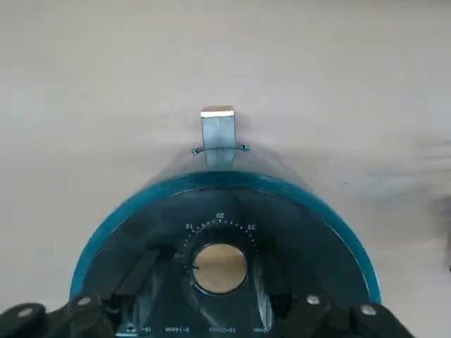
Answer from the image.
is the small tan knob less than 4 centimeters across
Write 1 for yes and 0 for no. 1
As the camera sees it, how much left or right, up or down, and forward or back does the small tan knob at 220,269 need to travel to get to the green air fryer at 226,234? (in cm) 0.3 to the right, 1.7 up, 1.1 forward
